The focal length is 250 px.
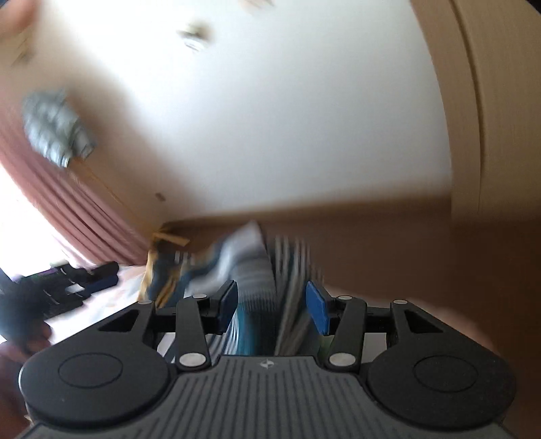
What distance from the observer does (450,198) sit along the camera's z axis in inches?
34.70

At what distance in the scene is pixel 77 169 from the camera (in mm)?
1374

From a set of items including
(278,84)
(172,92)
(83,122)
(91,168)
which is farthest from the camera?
(91,168)

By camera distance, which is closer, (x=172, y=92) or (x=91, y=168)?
(x=172, y=92)

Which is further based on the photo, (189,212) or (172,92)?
(189,212)

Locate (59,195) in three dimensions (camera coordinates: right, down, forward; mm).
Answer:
(-1421, -228, 1264)

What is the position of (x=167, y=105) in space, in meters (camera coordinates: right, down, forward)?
(-0.511, -0.623, 1.093)

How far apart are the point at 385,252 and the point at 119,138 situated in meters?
1.67

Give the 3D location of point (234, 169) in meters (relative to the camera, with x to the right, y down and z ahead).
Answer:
(-0.184, -0.316, 1.322)

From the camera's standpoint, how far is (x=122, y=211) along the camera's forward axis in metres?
1.69

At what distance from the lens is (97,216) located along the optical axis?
1.51 meters

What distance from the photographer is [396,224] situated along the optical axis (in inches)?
37.92

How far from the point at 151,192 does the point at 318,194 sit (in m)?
1.28

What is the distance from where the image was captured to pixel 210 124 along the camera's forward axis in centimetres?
112.7

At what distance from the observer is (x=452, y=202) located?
0.84 m

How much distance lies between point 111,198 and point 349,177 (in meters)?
1.62

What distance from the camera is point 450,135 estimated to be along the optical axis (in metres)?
0.64

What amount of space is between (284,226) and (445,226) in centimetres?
80.8

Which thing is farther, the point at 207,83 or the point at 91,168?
the point at 91,168

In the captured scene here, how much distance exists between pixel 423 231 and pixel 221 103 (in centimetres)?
100.7

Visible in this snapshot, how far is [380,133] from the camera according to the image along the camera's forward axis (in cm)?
86.8

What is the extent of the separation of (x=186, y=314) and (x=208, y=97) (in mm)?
1136

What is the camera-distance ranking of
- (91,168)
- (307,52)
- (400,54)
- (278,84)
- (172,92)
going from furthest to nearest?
(91,168) → (172,92) → (278,84) → (307,52) → (400,54)
